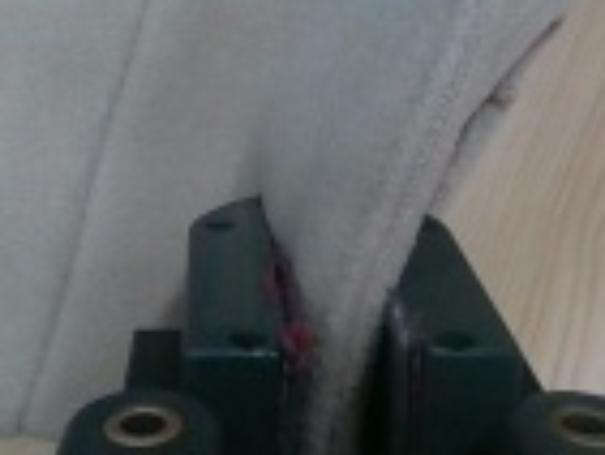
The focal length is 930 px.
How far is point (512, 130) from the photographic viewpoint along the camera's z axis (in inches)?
9.37

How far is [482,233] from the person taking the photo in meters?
0.227

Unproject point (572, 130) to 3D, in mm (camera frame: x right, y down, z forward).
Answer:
(66, -24, 235)

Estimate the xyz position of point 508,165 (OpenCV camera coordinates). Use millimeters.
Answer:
(50, -15, 234)

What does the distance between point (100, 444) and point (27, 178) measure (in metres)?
0.055

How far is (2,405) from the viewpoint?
0.337 feet

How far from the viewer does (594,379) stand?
209mm

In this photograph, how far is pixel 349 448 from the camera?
3.47 inches

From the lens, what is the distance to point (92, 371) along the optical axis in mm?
104

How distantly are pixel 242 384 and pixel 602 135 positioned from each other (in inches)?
7.10

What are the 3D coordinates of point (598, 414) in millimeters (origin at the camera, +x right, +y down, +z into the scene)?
(22, 14, 72)

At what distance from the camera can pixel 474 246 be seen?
0.226 metres

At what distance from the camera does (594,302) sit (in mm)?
216

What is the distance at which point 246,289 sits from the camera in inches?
3.34
